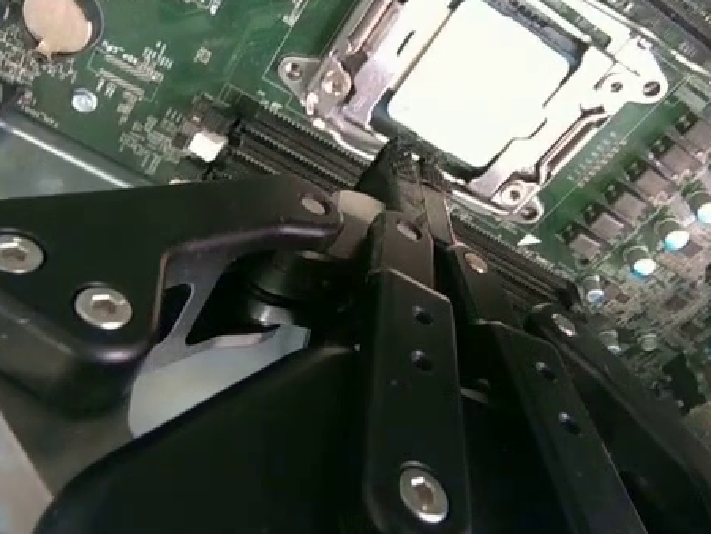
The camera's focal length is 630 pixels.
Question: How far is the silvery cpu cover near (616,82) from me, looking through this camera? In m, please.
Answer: 0.181 meters

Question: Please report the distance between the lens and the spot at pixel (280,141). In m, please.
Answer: 0.202 meters

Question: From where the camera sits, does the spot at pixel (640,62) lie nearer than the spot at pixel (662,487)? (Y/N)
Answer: N

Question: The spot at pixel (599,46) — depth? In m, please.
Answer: 0.175 meters

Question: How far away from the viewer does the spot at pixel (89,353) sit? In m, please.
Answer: 0.065 meters

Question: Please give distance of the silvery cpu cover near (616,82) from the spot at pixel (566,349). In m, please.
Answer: 0.106 meters

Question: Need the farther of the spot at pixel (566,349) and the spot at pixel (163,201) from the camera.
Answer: The spot at pixel (566,349)

